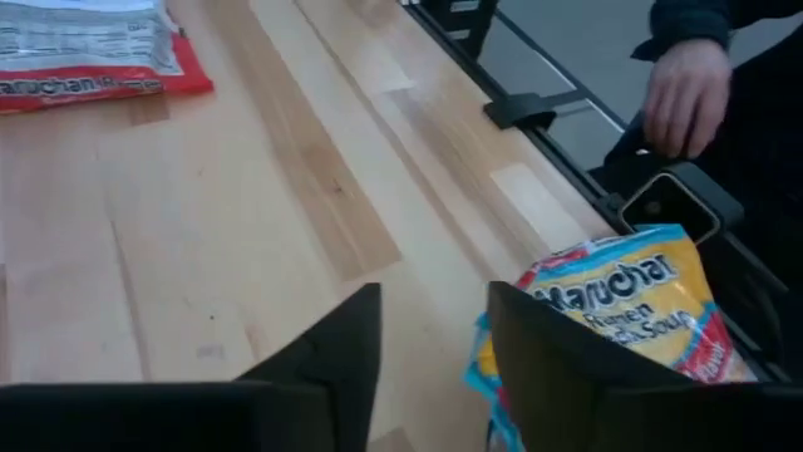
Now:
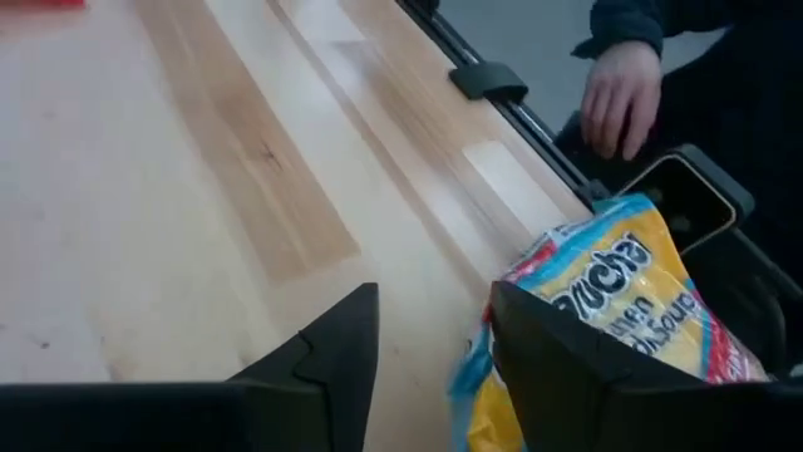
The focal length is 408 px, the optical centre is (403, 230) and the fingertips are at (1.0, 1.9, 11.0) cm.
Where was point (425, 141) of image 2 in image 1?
[458, 167]
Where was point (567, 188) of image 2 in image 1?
[585, 201]
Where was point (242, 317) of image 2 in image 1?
[322, 302]
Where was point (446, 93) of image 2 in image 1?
[480, 125]
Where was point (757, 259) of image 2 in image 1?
[745, 260]
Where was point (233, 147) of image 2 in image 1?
[314, 187]
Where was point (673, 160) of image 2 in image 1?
[665, 177]
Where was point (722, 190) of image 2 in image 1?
[706, 201]
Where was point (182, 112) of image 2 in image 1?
[280, 163]
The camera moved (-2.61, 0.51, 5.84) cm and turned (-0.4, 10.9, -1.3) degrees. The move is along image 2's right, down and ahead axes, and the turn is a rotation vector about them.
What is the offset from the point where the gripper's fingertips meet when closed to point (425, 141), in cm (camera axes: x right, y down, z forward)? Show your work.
Same point in image 1: (458, 167)
Lens distortion: small
Corrected for the turn = (458, 167) rotated by (0.4, -10.9, 1.3) degrees = (381, 165)
Disparity in x = 381 − 425 = -44 px
Pixels from centre = 381 − 403 = -22 px
Depth = (focal length × move right − pixels from centre × move ahead) / disparity = (408 × (-2.61) − (-22) × 5.84) / (-44) = (-1064.88 − (-128.48)) / (-44) = -936.4 / (-44) = 21.3 cm
Right of the camera = (x − centre x) × depth / focal length = (425 − 403) × 21.3 / 408 = 1.1 cm
Down from the camera = (y − centre y) × depth / focal length = (141 − 230) × 21.3 / 408 = -4.6 cm
From the fingertips = (right, down, depth) − fingertips = (1.1, -4.6, 21.3) − (1.0, 1.9, 11.0) = (0.1, -6.5, 10.3) cm
Between the fingers? no
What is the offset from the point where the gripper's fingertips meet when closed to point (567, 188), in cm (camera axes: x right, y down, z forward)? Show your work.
Same point in image 1: (585, 201)
Lens distortion: small
Corrected for the turn = (585, 201) rotated by (0.4, -10.9, 1.3) degrees = (499, 203)
Disparity in x = 499 − 567 = -68 px
Pixels from centre = 499 − 403 = 96 px
Depth = (focal length × move right − pixels from centre × move ahead) / disparity = (408 × (-2.61) − 96 × 5.84) / (-68) = (-1064.88 − 560.64) / (-68) = -1625.52 / (-68) = 23.9 cm
Right of the camera = (x − centre x) × depth / focal length = (567 − 403) × 23.9 / 408 = 9.6 cm
Down from the camera = (y − centre y) × depth / focal length = (188 − 230) × 23.9 / 408 = -2.5 cm
From the fingertips = (right, down, depth) − fingertips = (9.6, -2.5, 23.9) − (1.0, 1.9, 11.0) = (8.6, -4.4, 12.9) cm
Between the fingers? no
